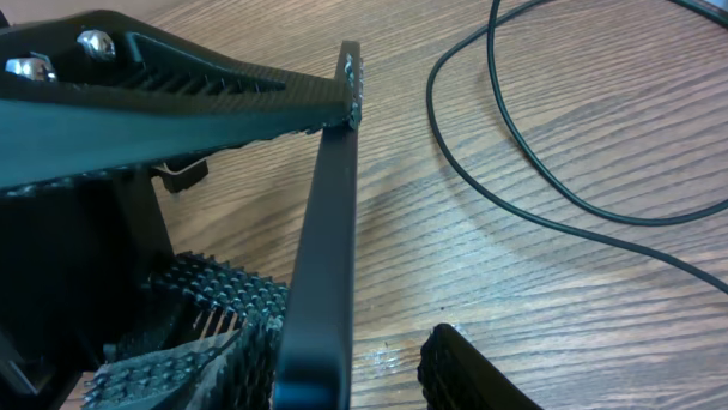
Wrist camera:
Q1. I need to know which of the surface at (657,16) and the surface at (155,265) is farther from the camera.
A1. the surface at (657,16)

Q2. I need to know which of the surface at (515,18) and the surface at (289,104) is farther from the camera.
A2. the surface at (515,18)

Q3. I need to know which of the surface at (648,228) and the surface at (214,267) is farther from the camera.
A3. the surface at (648,228)

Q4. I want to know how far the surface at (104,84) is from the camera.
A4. 87 mm

